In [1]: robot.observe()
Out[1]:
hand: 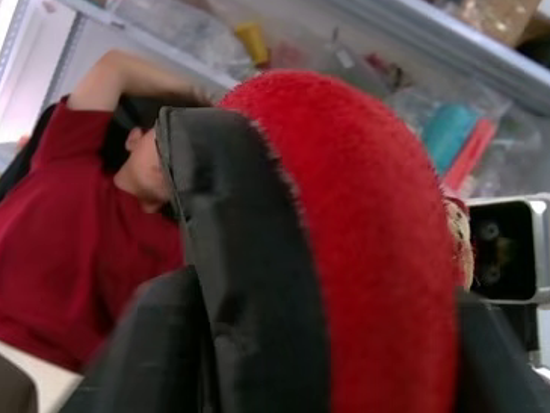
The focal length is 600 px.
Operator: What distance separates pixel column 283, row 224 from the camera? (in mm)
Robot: 70mm, roughly.
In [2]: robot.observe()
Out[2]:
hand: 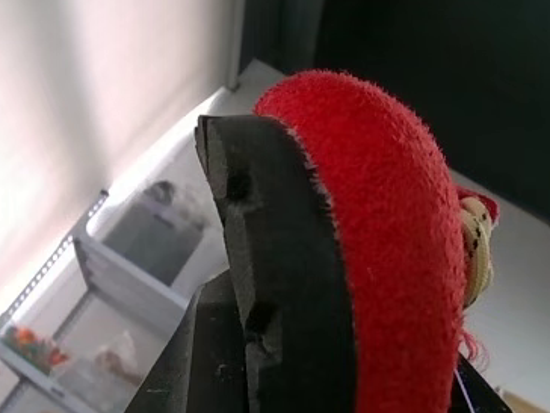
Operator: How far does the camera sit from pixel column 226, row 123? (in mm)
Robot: 72mm or so.
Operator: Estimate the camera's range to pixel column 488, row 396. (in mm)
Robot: I'd estimate 67mm.
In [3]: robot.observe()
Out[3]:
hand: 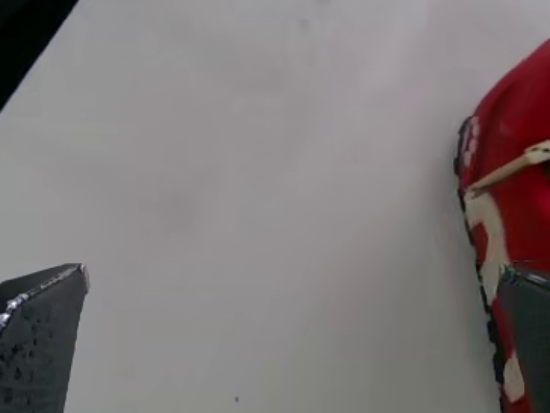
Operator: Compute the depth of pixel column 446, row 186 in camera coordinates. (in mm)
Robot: The depth is 195mm.
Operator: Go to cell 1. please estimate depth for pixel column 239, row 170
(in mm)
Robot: I'd say 74mm.
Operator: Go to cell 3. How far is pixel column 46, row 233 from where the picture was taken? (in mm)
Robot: Looks like 197mm.
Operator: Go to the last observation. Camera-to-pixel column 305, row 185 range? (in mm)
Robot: 199mm or so.
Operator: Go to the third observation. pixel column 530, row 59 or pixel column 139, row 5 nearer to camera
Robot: Pixel column 530, row 59 is closer.
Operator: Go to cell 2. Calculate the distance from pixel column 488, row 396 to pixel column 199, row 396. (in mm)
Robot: That's roughly 32mm.
